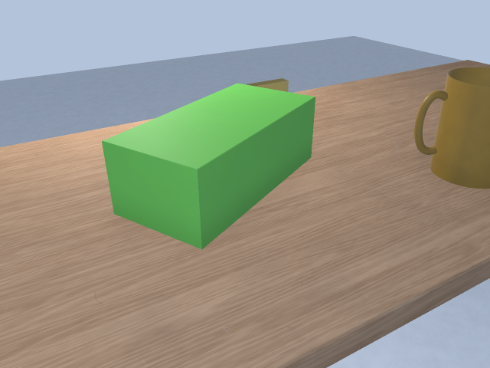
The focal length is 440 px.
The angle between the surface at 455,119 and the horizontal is 89 degrees.
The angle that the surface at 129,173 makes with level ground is 90 degrees.
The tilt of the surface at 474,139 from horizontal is 89 degrees.
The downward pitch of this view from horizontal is 28 degrees.
